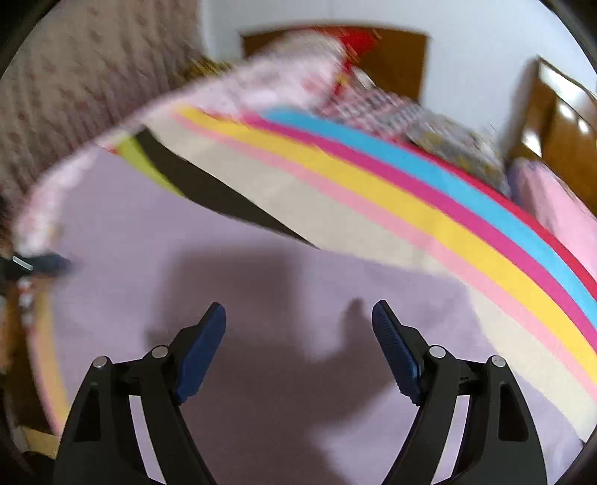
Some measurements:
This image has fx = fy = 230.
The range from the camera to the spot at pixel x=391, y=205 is 21.4 cm.
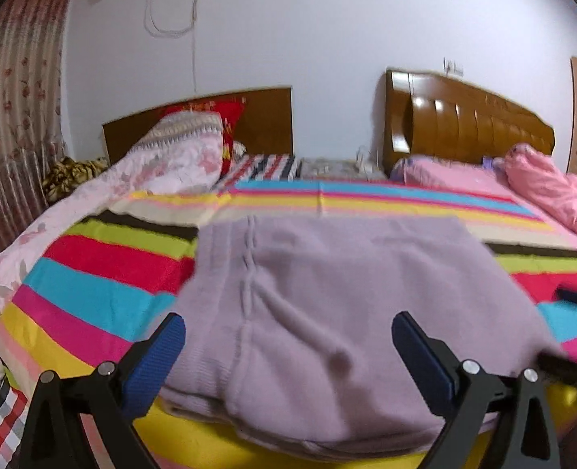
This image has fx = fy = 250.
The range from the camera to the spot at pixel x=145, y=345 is 7.4 cm.
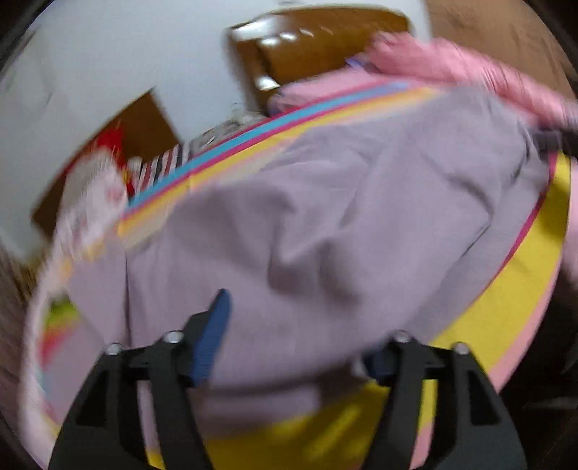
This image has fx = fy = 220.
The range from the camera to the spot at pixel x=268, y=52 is 100.1 cm.
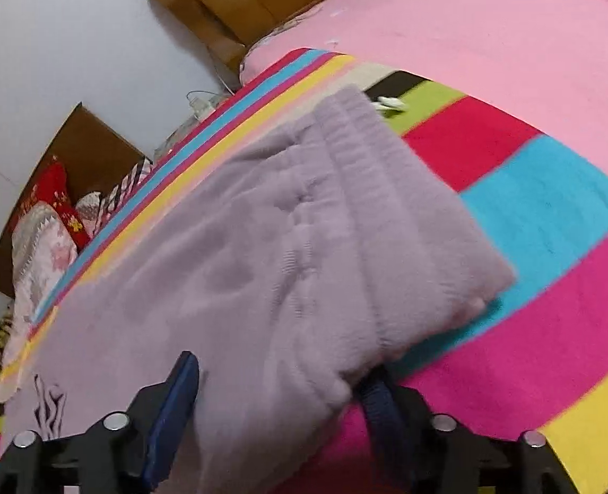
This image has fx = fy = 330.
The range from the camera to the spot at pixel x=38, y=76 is 102.8 cm.
